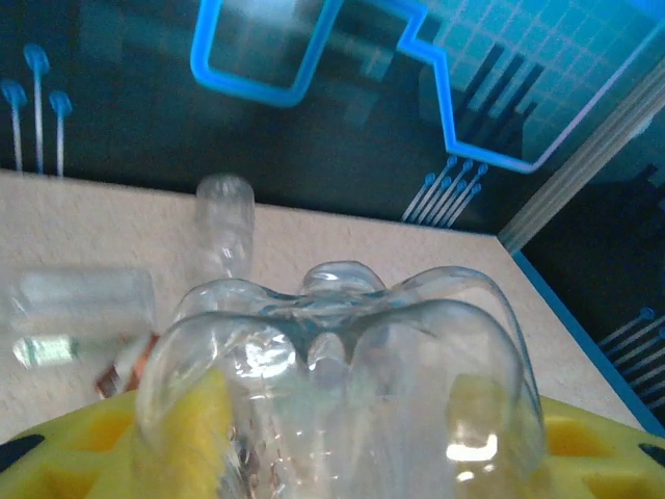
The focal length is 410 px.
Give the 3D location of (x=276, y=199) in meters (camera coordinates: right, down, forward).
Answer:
(-0.080, -0.071, 0.582)

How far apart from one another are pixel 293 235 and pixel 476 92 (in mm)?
320

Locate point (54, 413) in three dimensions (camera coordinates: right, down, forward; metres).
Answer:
(-0.200, 0.118, 0.288)

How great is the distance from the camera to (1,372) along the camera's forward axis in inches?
11.48

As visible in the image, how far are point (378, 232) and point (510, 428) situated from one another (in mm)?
578

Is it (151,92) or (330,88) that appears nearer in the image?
(151,92)

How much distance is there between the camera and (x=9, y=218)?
38.1 cm

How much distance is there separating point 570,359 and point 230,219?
1.799 feet

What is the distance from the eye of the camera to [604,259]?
0.692 metres

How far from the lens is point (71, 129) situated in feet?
1.380

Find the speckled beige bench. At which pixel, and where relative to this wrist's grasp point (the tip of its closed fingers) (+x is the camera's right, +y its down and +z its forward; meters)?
(436,260), offset (0.168, -0.016, 0.561)

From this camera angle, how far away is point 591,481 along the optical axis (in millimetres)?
52

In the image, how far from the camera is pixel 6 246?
36.0cm

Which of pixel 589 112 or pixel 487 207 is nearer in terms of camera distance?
pixel 589 112

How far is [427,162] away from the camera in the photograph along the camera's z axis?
62.5cm

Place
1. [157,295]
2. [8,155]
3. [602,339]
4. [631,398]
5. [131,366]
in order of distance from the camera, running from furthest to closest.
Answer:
1. [602,339]
2. [631,398]
3. [8,155]
4. [157,295]
5. [131,366]

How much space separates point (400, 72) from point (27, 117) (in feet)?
1.345

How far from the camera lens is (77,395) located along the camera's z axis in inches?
11.87
